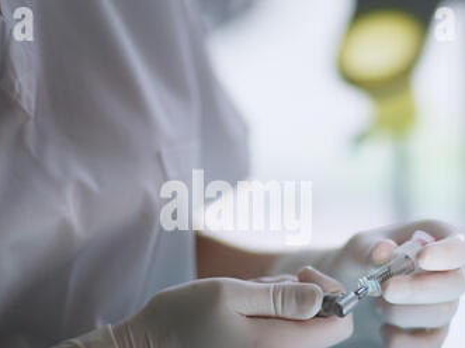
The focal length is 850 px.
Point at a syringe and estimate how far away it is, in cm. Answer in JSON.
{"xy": [377, 277], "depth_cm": 52.8}
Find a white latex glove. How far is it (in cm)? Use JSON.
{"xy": [194, 345], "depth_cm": 53.8}
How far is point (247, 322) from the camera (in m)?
0.54
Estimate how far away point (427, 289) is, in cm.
55.7
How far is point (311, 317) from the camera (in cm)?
53.5
